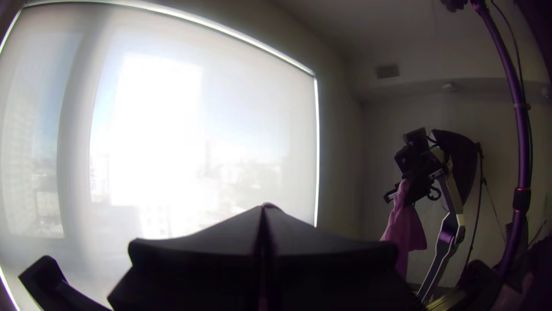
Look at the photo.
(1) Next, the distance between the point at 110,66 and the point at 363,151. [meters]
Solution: About 2.070 m apart.
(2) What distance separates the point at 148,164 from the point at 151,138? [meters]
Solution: approx 0.098 m
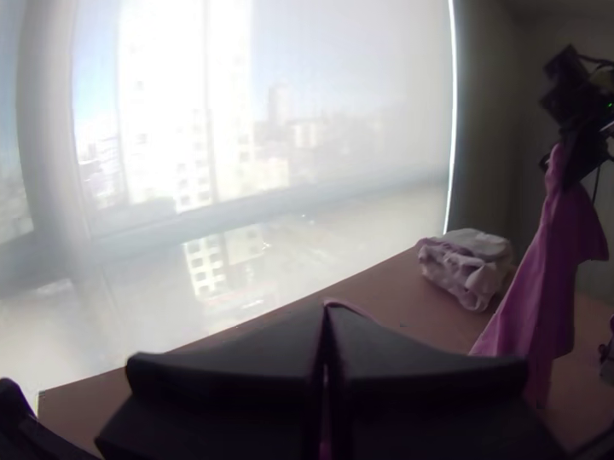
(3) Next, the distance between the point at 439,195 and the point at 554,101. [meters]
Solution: About 0.939 m apart.
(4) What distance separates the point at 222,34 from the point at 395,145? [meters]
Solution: approx 0.641 m
